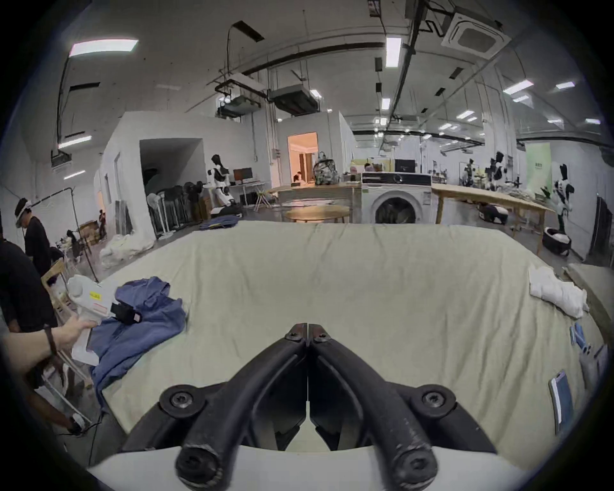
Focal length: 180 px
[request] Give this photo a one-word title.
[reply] Workshop
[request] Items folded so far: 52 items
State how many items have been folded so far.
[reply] 52 items
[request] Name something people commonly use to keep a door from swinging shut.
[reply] A doorstop
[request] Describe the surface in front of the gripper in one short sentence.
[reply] It is a broad surface covered with a wrinkled, pale green cloth.
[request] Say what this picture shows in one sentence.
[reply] A black robot gripper points toward a cloth-covered table with some fabric at its edges, in a large white room with a washing machine and other equipment in the background.
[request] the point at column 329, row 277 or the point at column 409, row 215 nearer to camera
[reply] the point at column 329, row 277
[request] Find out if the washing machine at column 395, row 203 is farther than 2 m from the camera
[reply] no
